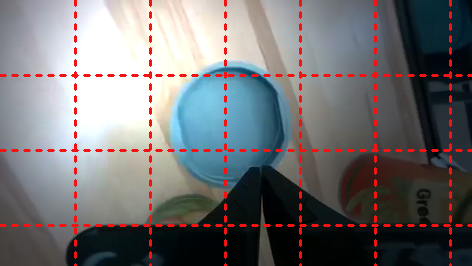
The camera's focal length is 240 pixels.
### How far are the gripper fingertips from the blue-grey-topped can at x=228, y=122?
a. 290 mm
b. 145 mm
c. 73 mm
c.

